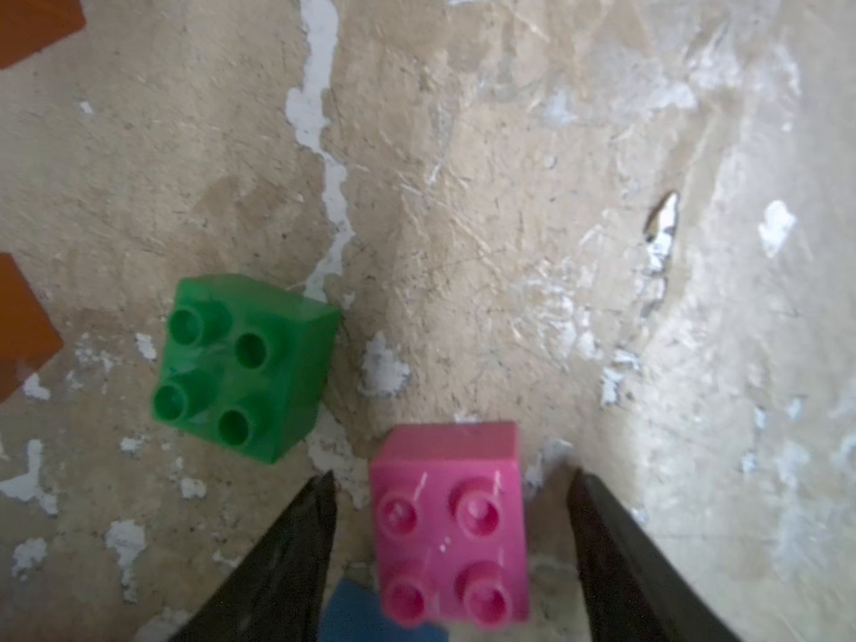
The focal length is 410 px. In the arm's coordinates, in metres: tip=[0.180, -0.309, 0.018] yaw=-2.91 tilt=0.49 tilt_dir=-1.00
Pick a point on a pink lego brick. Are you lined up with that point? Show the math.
Pink lego brick: at (451, 521)
Spot straight below the gripper: (458, 500)
Offset right in the picture ≈ 0.001 m
Offset up in the picture ≈ 0.003 m
Picture right, in the arm's axes = (cos(yaw), sin(yaw)) = (cos(-2.91), sin(-2.91)) = (-0.973, -0.230)
Picture up, in the arm's axes = (-sin(yaw), cos(yaw)) = (0.230, -0.973)
Move = offset right × picture right + offset up × picture up = 0.001 × (-0.973, -0.230) + 0.003 × (0.230, -0.973) = (0.000, -0.003) m
Target = tip + move = (0.180, -0.309) + (0.000, -0.003) = (0.180, -0.312) m
Distance to move = √(0.000² + (-0.003)²) = 0.003 m
Lined up (within 0.02 m)? 0.003 < 0.02, so yes
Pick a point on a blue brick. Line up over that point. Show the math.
Blue brick: at (348, 610)
Spot straight below the gripper: (458, 500)
Offset right in the picture ≈ -0.028 m
Offset up in the picture ≈ -0.029 m
Picture right, in the arm's axes = (cos(yaw), sin(yaw)) = (cos(-2.91), sin(-2.91)) = (-0.973, -0.230)
Picture up, in the arm's axes = (-sin(yaw), cos(yaw)) = (0.230, -0.973)
Move = offset right × picture right + offset up × picture up = -0.028 × (-0.973, -0.230) + (-0.029) × (0.230, -0.973) = (0.021, 0.035) m
Target = tip + move = (0.180, -0.309) + (0.021, 0.035) = (0.201, -0.274) m
Distance to move = √(0.021² + 0.035²) = 0.041 m
Already lined up (within 0.02 m)? 0.041 ≥ 0.02, so no
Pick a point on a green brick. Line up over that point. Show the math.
Green brick: at (243, 364)
Spot straight below the gripper: (458, 500)
Offset right in the picture ≈ -0.043 m
Offset up in the picture ≈ 0.031 m
Picture right, in the arm's axes = (cos(yaw), sin(yaw)) = (cos(-2.91), sin(-2.91)) = (-0.973, -0.230)
Picture up, in the arm's axes = (-sin(yaw), cos(yaw)) = (0.230, -0.973)
Move = offset right × picture right + offset up × picture up = -0.043 × (-0.973, -0.230) + 0.031 × (0.230, -0.973) = (0.049, -0.020) m
Target = tip + move = (0.180, -0.309) + (0.049, -0.020) = (0.229, -0.329) m
Distance to move = √(0.049² + (-0.020)²) = 0.053 m
Already lined up (within 0.02 m)? 0.053 ≥ 0.02, so no
